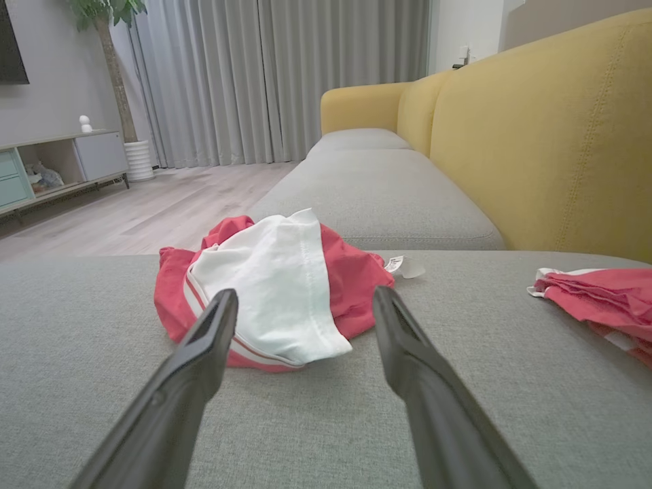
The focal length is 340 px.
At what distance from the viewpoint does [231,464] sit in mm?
180

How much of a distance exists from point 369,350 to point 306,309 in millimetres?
63

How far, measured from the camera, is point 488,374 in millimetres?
239

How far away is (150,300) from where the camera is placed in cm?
34.1

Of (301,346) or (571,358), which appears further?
(571,358)

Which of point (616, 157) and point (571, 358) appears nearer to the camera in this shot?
point (571, 358)

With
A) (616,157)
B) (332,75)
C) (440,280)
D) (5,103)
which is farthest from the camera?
(332,75)

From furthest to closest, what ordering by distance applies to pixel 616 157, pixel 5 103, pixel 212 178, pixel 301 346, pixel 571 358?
pixel 212 178
pixel 5 103
pixel 616 157
pixel 571 358
pixel 301 346

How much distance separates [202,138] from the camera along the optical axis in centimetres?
370.4

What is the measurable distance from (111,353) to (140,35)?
4.20 metres

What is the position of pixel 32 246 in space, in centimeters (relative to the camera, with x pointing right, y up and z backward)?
(-155.7, -0.3, -164.3)

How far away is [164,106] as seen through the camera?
3.62 meters

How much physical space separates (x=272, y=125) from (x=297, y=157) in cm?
41.3

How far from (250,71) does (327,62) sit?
773 millimetres

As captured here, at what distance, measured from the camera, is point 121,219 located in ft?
6.63

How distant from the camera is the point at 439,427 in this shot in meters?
0.07

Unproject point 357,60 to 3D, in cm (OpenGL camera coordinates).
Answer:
(29.4, 175.3, -336.6)

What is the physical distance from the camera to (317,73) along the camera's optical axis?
342.1 cm

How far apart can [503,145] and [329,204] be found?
1.311 ft

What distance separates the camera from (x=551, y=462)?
181mm

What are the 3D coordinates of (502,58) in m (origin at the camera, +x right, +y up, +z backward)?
(0.446, 0.469, -0.906)

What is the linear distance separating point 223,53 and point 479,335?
3.88 meters

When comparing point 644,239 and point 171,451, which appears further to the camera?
point 644,239
